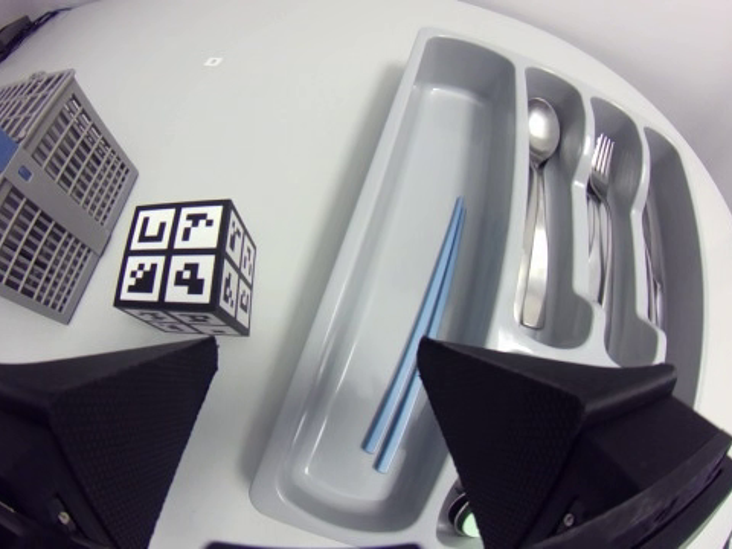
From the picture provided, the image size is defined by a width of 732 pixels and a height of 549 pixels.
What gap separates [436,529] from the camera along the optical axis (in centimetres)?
15.0

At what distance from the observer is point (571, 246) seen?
21.1 cm

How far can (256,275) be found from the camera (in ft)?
0.70

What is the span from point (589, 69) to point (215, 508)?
599mm

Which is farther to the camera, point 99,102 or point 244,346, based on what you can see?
point 99,102

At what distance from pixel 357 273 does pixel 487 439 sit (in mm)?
123

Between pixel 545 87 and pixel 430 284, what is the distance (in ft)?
0.67

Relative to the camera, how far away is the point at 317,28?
1.055ft

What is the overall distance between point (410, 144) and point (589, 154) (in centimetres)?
14.6

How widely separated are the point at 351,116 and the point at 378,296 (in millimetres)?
155

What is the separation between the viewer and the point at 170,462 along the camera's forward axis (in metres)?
0.07

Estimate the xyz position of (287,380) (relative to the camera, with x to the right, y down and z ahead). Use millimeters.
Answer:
(-44, 62, 192)

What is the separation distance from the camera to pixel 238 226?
179mm

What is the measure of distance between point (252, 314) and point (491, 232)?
0.515 feet

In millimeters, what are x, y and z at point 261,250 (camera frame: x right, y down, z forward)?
(-68, -15, 221)

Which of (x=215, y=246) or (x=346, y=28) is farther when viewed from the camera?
(x=346, y=28)

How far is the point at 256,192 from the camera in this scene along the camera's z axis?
0.775ft

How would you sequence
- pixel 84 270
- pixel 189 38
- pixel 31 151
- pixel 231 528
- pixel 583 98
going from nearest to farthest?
pixel 31 151, pixel 231 528, pixel 84 270, pixel 583 98, pixel 189 38

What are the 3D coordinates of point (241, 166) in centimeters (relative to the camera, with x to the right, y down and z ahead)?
(-9.4, -8.2, 24.4)

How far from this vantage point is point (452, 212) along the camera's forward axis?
0.24 meters

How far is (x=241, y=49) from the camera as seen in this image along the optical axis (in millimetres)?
304

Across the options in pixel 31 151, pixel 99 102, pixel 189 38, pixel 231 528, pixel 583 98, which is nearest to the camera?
pixel 31 151

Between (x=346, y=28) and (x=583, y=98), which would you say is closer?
(x=583, y=98)
